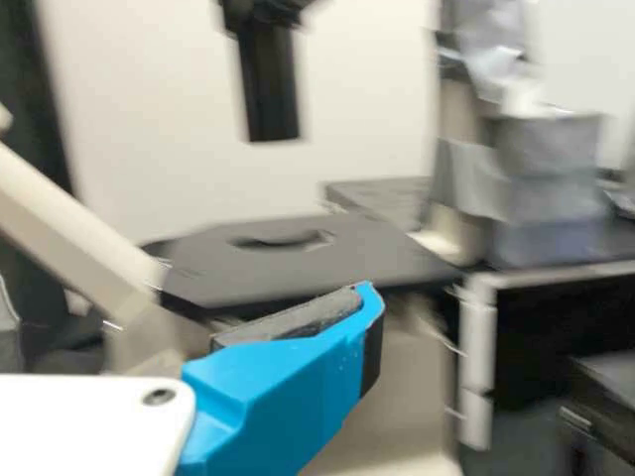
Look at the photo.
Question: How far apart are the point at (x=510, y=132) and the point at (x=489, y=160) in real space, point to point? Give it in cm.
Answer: roughly 2.2 cm

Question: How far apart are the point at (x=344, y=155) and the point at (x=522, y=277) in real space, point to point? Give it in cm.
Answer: roughly 59.8 cm

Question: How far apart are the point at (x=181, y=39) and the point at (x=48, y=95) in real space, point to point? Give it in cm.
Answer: roughly 25.9 cm

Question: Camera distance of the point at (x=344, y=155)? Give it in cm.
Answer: roughly 88.5 cm

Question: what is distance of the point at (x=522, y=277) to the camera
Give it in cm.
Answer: roughly 33.0 cm

